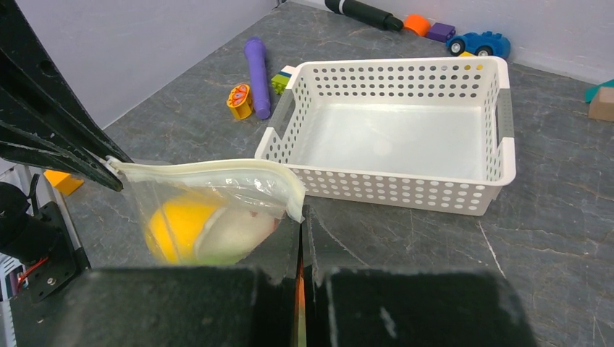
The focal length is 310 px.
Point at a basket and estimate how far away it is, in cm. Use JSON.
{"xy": [397, 129], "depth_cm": 48.0}
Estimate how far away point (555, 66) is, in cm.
48.7
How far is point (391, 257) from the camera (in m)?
0.372
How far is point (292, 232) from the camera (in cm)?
10.4
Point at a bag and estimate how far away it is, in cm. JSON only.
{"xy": [211, 205], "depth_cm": 17.6}
